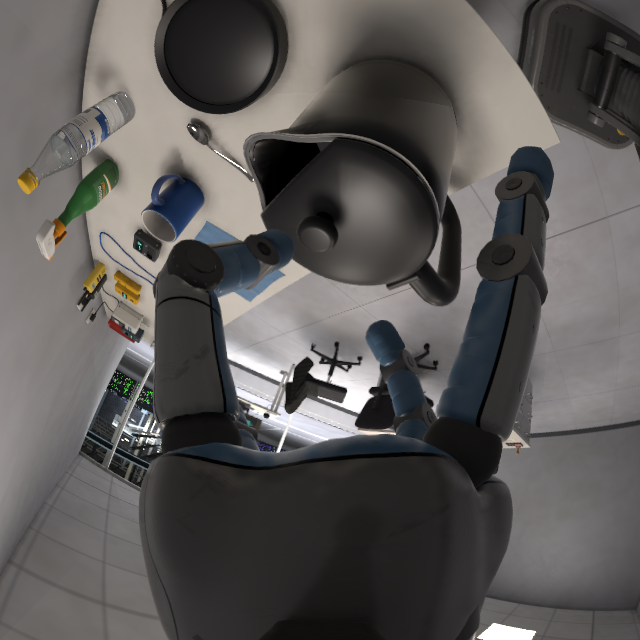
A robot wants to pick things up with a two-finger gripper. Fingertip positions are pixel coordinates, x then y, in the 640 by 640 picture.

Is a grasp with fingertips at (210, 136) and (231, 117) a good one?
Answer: No

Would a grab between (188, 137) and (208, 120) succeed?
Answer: Yes

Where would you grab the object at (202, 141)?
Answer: [[199, 152], [223, 135]]

